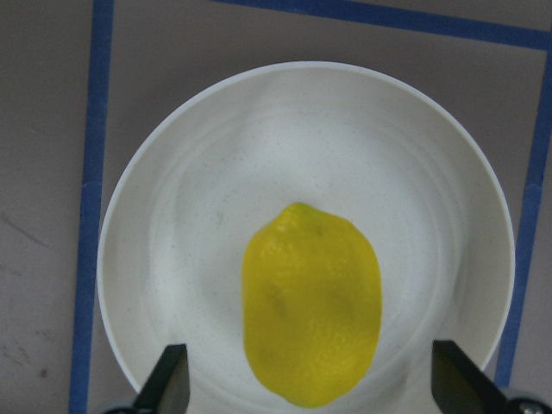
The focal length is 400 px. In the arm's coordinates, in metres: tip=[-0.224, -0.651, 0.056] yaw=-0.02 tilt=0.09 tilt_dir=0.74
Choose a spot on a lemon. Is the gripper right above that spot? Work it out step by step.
Lemon: at (311, 280)
Spot straight below the gripper: (307, 351)
Error right in the picture: about 0.001 m
Error up in the picture: about 0.030 m
Picture right, in the arm's axes = (cos(yaw), sin(yaw)) = (cos(-0.02), sin(-0.02)) = (1.000, -0.020)
Picture up, in the arm's axes = (-sin(yaw), cos(yaw)) = (0.020, 1.000)
Move = error right * picture right + error up * picture up = 0.001 * (1.000, -0.020) + 0.030 * (0.020, 1.000) = (0.002, 0.030) m
Target = tip + move = (-0.224, -0.651) + (0.002, 0.030) = (-0.222, -0.621) m
Length of the move = sqrt(0.002^2 + 0.030^2) = 0.030 m
Lined up (within 0.02 m)? 0.030 >= 0.02, so no
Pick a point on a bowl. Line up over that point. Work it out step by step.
Bowl: at (340, 138)
Spot straight below the gripper: (307, 351)
Error right in the picture: about 0.025 m
Error up in the picture: about 0.090 m
Picture right, in the arm's axes = (cos(yaw), sin(yaw)) = (cos(-0.02), sin(-0.02)) = (1.000, -0.020)
Picture up, in the arm's axes = (-sin(yaw), cos(yaw)) = (0.020, 1.000)
Move = error right * picture right + error up * picture up = 0.025 * (1.000, -0.020) + 0.090 * (0.020, 1.000) = (0.027, 0.089) m
Target = tip + move = (-0.224, -0.651) + (0.027, 0.089) = (-0.197, -0.562) m
Length of the move = sqrt(0.027^2 + 0.089^2) = 0.093 m
Lined up before the move (within 0.02 m)? 0.093 >= 0.02, so no
